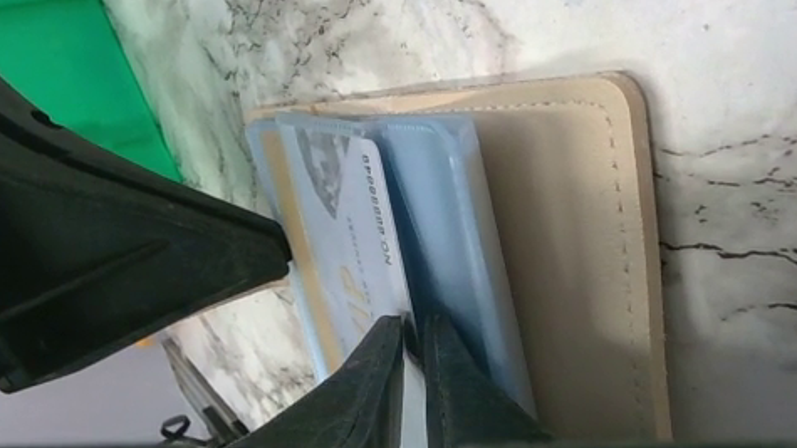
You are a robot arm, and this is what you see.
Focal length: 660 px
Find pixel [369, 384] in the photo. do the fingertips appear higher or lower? higher
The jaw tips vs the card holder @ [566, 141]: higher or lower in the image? lower
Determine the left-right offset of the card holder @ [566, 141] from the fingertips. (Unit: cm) 2.4 right
